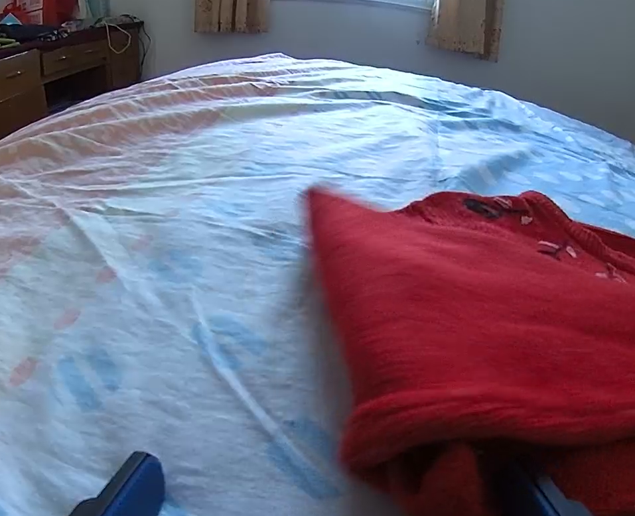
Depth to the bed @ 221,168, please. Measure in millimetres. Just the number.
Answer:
299
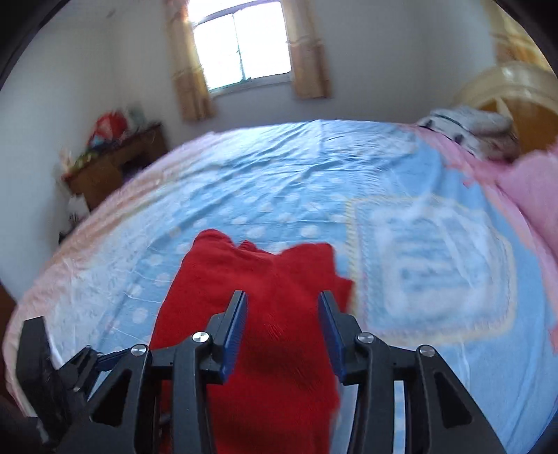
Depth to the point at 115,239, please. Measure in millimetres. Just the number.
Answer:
420
